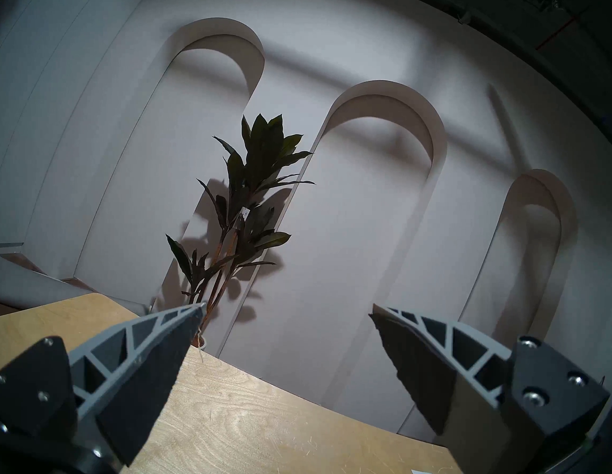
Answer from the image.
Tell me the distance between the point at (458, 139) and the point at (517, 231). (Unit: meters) 0.87 meters
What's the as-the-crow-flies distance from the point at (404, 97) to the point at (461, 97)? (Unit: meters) 0.38 meters
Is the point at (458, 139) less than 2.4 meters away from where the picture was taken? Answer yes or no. yes
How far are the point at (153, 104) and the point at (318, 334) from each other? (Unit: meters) 2.06 meters
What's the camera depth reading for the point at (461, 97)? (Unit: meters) 1.60 meters
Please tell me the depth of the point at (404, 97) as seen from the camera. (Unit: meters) 1.70 meters
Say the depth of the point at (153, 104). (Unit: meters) 1.74 meters
